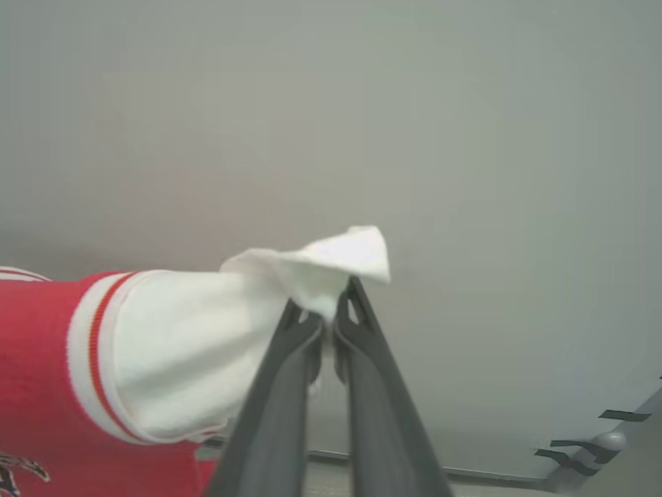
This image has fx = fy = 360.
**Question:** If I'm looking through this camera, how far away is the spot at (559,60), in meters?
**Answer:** Approx. 0.255 meters

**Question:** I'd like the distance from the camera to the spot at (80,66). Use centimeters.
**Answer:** Approx. 25.1 centimeters

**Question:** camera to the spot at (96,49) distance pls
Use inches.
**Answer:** Approx. 9.7 inches

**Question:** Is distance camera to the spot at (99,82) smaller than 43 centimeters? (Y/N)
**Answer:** Y

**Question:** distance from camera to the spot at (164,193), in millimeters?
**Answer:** Approx. 312 millimeters

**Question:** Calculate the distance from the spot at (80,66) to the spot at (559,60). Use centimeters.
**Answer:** Approx. 34.7 centimeters

